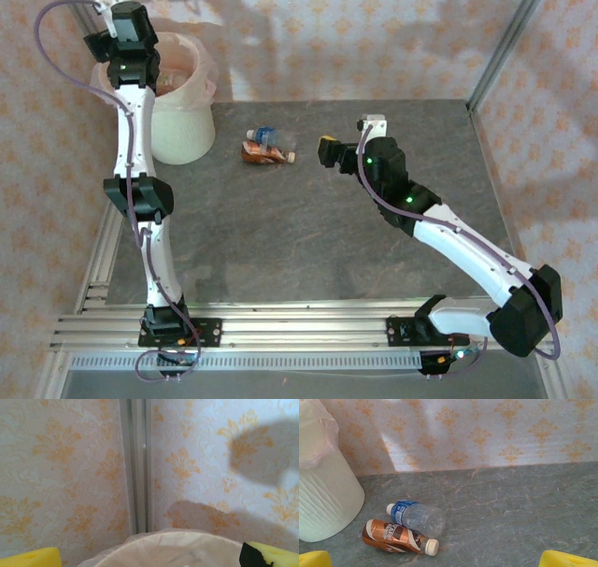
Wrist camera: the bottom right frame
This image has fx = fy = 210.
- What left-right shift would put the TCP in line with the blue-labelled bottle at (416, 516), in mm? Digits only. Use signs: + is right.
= -36
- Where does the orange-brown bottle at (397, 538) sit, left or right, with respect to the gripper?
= left
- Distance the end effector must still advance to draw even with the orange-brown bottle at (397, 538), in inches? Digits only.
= 10.3
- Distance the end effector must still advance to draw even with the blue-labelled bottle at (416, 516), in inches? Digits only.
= 11.3
